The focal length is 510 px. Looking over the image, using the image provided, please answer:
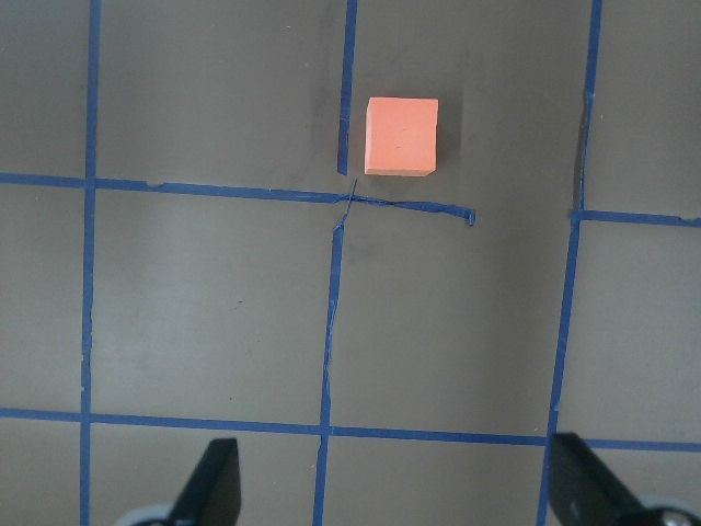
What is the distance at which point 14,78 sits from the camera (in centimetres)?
48.1

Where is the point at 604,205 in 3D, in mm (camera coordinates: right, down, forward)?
(251, -59, 506)

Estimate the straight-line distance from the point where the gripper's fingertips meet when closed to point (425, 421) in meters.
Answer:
0.39

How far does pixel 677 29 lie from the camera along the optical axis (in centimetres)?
49.0

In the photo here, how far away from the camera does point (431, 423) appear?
0.53m

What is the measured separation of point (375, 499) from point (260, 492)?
0.12 meters

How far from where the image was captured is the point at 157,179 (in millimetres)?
494

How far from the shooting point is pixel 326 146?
49.5cm

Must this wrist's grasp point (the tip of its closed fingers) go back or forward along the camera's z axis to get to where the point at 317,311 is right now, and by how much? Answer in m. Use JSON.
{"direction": "forward", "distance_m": 0.351}

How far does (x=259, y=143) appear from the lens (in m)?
0.49

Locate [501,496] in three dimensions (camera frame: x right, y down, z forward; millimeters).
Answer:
(157, 245, 536)

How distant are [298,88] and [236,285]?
201 mm

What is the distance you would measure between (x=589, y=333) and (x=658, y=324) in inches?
2.84

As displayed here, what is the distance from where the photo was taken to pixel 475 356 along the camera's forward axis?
1.705ft

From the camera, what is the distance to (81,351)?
0.51 m

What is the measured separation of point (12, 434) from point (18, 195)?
24.3 cm

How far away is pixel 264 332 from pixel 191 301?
3.11 inches

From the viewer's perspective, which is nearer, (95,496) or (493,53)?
(493,53)

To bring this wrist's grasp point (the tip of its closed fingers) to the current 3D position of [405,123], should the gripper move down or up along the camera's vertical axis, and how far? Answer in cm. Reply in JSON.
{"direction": "up", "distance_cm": 17.9}

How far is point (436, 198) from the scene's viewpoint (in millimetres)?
503

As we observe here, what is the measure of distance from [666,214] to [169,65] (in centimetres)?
51.0

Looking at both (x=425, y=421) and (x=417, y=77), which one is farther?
(x=425, y=421)

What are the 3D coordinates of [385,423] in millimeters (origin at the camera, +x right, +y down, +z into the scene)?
(34, 164, 525)

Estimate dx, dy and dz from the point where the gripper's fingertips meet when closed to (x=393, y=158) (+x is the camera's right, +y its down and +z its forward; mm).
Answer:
(24, -149, 278)
